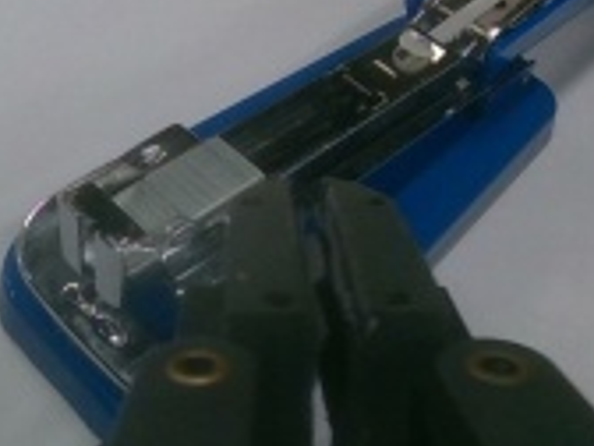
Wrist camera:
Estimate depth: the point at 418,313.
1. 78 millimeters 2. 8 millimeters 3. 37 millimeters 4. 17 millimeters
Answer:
1. 78 millimeters
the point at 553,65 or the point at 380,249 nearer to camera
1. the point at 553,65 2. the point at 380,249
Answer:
2. the point at 380,249
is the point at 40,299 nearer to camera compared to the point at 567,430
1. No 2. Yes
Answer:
1. No
